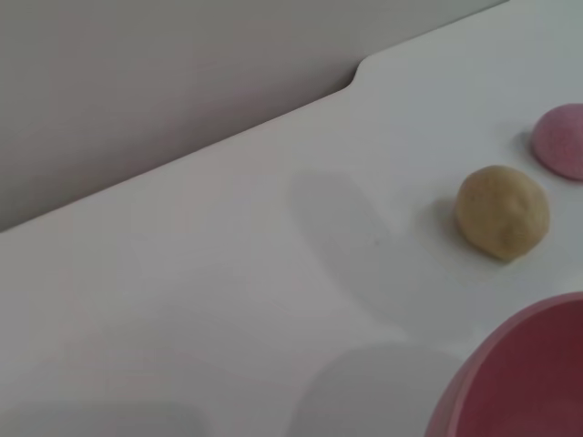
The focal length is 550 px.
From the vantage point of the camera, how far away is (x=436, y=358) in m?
0.329

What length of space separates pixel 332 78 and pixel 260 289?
254 mm

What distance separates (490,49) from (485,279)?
30.9cm

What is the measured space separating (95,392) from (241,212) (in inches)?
5.83

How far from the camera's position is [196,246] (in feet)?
1.153

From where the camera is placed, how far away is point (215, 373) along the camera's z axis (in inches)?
11.74

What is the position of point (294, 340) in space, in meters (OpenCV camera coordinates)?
(0.005, 0.069, 0.320)

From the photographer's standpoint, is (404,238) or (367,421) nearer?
(367,421)

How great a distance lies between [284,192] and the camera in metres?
0.397

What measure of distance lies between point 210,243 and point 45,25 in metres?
0.154

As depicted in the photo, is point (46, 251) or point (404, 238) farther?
point (404, 238)

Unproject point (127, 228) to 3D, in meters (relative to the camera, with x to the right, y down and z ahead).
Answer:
(-0.099, 0.005, 0.352)

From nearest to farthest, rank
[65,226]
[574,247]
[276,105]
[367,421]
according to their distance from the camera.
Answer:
1. [367,421]
2. [65,226]
3. [574,247]
4. [276,105]

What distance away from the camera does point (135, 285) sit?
1.067ft

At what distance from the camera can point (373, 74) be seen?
0.515m

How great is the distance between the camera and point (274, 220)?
37.7 cm

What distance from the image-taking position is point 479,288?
14.55 inches

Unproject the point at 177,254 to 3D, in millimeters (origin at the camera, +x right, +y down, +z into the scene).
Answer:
(-67, 21, 345)

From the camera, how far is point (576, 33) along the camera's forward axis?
64.3cm

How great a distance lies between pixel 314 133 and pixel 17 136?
21.6 cm

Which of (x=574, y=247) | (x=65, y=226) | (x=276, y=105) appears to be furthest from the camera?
(x=276, y=105)

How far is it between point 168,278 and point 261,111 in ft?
0.638
